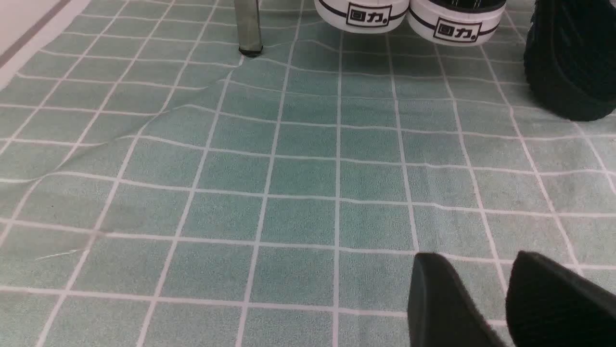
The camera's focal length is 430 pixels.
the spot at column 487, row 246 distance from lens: 28 cm.
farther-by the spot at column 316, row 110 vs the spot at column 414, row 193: 7 cm.
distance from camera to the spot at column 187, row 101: 38 cm.
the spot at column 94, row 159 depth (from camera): 32 cm.
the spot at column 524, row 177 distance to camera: 32 cm.
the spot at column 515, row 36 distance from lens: 50 cm.
